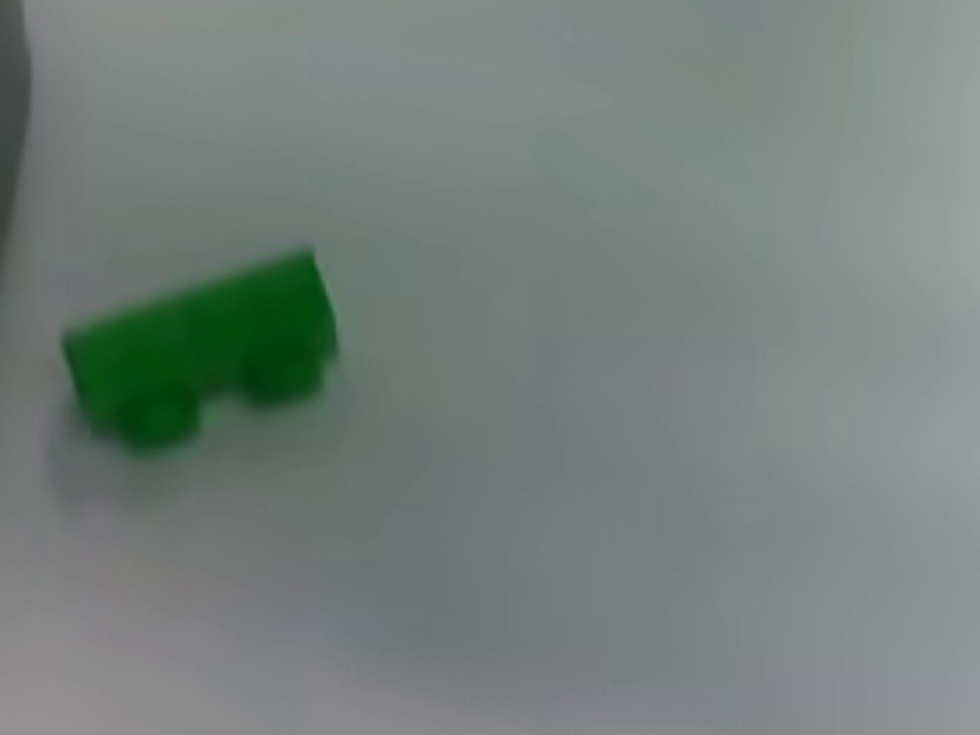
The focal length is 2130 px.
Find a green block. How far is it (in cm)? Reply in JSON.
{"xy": [204, 351], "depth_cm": 25.1}
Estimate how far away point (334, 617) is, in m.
0.25
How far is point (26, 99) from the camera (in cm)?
26.3
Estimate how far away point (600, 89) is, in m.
0.28
